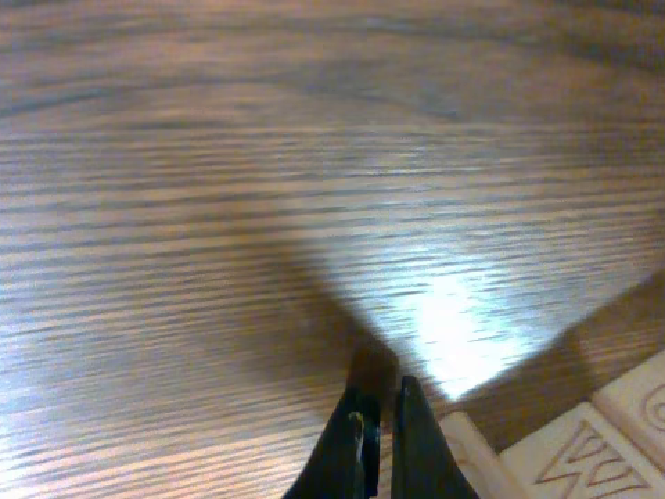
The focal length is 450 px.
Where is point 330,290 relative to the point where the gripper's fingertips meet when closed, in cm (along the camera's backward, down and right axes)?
(1.1, -2.6, -0.7)

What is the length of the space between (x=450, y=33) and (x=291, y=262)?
0.05 m

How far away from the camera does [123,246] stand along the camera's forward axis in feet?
0.24

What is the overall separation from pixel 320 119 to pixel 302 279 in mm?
28

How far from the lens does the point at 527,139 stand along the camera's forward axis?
81mm

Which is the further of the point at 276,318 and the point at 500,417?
the point at 500,417

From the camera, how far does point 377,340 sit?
0.09 metres

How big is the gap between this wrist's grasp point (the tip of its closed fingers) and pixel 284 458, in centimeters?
2.0

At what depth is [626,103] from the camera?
0.272 ft

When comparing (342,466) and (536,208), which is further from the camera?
(536,208)

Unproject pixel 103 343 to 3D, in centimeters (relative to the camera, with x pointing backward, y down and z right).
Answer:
(-7.7, 1.6, -3.8)

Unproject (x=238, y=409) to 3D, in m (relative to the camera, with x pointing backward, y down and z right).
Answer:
(-0.090, 0.031, -0.018)

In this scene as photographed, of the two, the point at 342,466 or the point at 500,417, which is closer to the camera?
the point at 342,466

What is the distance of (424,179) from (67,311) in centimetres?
6.2

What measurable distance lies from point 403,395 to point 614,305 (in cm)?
6.0

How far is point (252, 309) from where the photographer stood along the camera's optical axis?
0.268 ft

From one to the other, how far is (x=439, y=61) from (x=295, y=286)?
45mm

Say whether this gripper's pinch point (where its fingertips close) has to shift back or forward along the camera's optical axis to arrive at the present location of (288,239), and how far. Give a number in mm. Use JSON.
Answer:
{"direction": "back", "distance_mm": 17}

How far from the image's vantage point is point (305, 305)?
8.4 cm

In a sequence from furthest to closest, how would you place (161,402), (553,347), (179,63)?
1. (553,347)
2. (161,402)
3. (179,63)

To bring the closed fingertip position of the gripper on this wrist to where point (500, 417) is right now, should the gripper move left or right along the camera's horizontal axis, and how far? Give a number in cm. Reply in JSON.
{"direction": "right", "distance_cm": 3.6}

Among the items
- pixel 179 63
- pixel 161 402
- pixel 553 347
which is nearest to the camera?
pixel 179 63

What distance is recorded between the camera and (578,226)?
9.2cm

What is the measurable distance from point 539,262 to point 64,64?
0.295 feet

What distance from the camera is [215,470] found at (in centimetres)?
9.5

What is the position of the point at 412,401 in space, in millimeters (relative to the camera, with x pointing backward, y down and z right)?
(-83, 28, 15)

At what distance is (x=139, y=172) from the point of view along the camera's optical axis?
68mm
